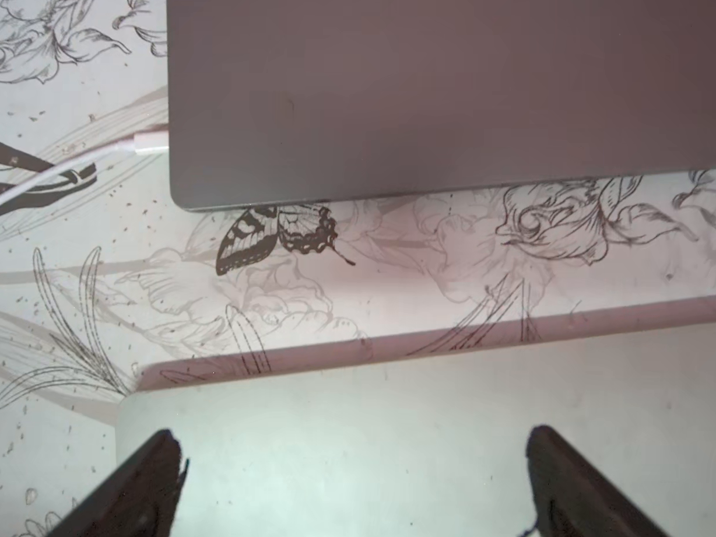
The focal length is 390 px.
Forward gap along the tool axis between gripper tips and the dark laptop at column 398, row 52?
It's 14.2 centimeters.
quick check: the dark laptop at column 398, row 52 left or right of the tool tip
For the dark laptop at column 398, row 52, it's right.
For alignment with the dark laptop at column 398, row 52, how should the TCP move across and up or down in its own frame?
Go 2.1 centimeters right and 7.4 centimeters up.
